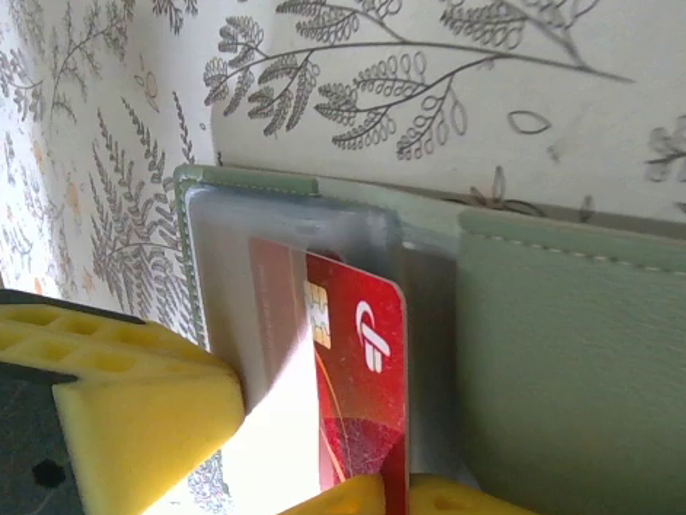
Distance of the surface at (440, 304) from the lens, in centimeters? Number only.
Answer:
9.1
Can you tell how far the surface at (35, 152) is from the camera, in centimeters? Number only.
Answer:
32.2
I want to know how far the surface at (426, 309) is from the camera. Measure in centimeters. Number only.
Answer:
9.4
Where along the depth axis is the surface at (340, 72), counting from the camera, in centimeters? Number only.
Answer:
10.7
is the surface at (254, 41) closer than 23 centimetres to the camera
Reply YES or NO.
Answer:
YES
